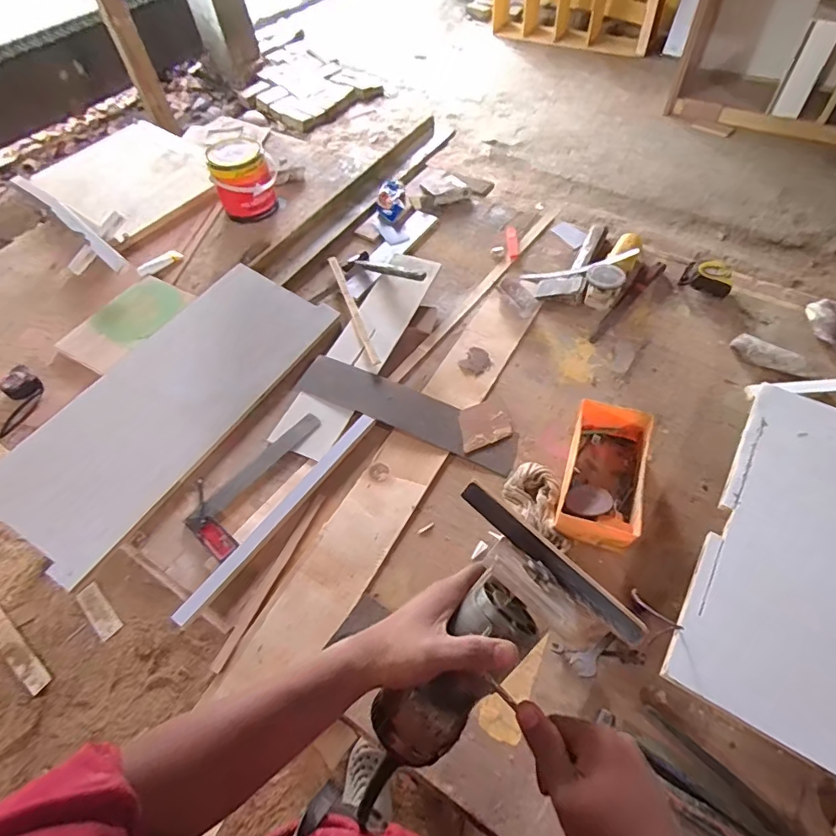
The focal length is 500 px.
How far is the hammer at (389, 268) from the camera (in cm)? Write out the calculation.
Edges: (342, 264), (426, 276)
True span parallel to the image plane ≈ 20.0 cm
Apparent span = √((426 - 342)² + (276 - 264)²) = 85 px
Depth = focal length × true span / apparent span = 500 × 20.0 / 85 = 117.6 cm
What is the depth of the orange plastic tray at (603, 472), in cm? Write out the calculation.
Edges: (621, 406), (591, 545)
True span parallel to the image plane ≈ 24.6 cm
Apparent span = √((621 - 591)² + (545 - 406)²) = 142 px
Depth = focal length × true span / apparent span = 500 × 24.6 / 142 = 86.6 cm
